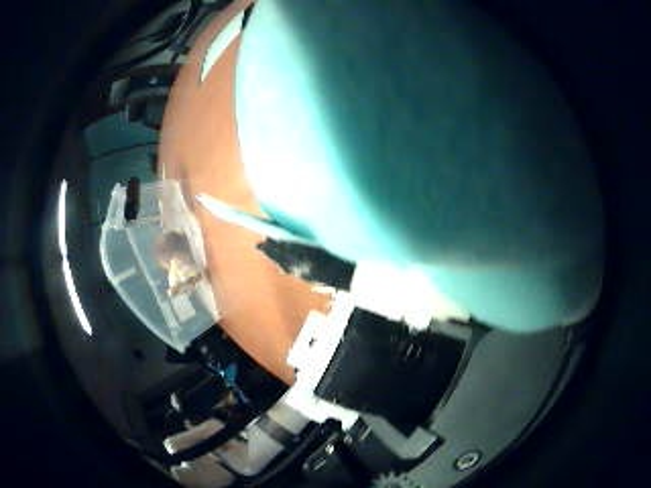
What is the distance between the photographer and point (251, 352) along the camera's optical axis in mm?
329

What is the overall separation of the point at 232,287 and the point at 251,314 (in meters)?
0.047

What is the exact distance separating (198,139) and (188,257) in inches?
7.35

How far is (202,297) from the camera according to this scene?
0.933ft

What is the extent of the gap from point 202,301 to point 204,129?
35.9 cm

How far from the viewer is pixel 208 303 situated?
1.044 feet

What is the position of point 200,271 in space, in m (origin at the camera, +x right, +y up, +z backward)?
(-0.237, -0.062, -0.242)

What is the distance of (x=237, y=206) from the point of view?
0.407 ft

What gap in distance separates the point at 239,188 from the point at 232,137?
0.046 m

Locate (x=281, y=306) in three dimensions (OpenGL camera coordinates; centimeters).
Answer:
(-3.9, -6.3, -13.6)

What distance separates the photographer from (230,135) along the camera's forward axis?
102 millimetres

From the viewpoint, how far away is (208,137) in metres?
0.125

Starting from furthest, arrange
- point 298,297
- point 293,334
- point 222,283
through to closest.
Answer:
point 222,283, point 293,334, point 298,297

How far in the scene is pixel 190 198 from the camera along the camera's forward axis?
209mm

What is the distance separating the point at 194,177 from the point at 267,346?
0.964 ft

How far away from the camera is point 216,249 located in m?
0.187

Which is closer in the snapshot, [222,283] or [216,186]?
[216,186]

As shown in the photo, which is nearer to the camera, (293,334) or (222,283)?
(293,334)

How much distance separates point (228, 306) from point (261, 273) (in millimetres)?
201

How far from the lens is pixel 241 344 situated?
366 millimetres

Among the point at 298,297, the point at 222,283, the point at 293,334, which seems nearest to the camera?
the point at 298,297

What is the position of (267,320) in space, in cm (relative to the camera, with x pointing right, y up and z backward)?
(-6.8, -9.9, -16.8)
